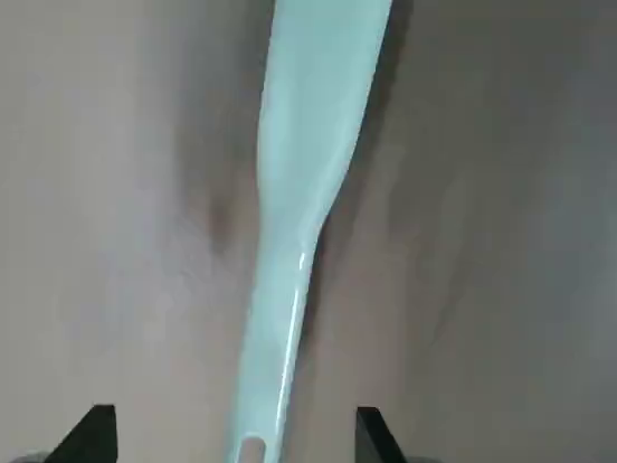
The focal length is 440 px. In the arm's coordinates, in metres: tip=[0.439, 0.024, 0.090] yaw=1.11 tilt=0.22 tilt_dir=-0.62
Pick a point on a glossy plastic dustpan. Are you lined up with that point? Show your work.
Glossy plastic dustpan: pixel (324, 44)
Going straight down, the gripper lands at: (245, 372)
Gap right in the image: about 0.030 m
Gap up in the image: about 0.124 m
Image right, in the arm's axes = (cos(yaw), sin(yaw)) = (cos(1.11), sin(1.11)) = (0.445, 0.896)
Image up, in the arm's axes = (-sin(yaw), cos(yaw)) = (-0.896, 0.445)
Move = gap right * image right + gap up * image up = 0.030 * (0.445, 0.896) + 0.124 * (-0.896, 0.445) = (-0.098, 0.082) m
Goal = tip + move = (0.439, 0.024) + (-0.098, 0.082) = (0.341, 0.106) m
Distance to move = sqrt((-0.098)^2 + 0.082^2) = 0.128 m
Lined up (within 0.02 m)? 0.128 >= 0.02, so no
